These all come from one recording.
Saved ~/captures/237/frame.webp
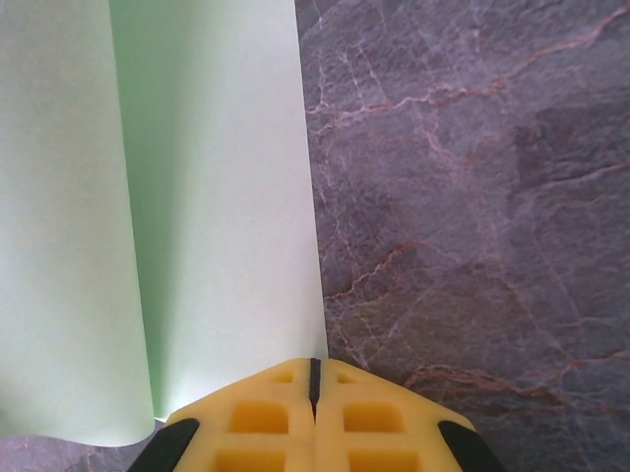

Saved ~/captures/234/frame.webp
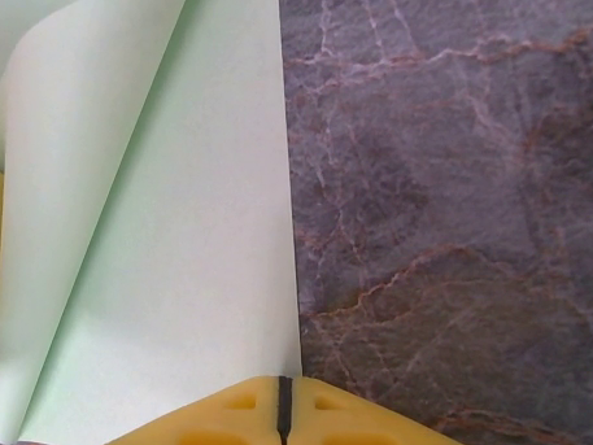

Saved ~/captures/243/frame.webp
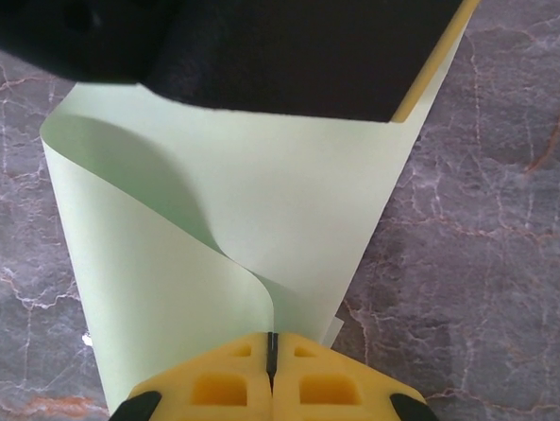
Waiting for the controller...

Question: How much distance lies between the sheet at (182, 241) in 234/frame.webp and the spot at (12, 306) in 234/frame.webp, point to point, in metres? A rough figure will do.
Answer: 0.05m

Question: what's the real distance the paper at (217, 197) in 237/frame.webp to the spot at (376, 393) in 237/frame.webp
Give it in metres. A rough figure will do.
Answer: 0.06m

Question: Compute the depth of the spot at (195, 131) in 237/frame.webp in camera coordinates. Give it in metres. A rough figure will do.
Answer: 0.09m

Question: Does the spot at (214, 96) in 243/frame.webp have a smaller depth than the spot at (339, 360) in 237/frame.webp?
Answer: Yes

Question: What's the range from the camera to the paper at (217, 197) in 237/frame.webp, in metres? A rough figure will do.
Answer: 0.09m

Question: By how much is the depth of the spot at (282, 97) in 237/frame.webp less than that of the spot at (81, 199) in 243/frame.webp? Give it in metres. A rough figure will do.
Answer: 0.02m

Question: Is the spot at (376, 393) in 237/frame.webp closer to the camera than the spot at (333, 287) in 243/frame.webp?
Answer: Yes

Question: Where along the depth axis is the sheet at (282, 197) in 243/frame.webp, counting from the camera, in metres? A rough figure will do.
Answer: 0.10m

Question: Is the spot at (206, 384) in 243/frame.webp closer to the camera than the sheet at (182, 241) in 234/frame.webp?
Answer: Yes

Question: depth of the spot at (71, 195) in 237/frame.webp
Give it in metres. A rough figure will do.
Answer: 0.09m

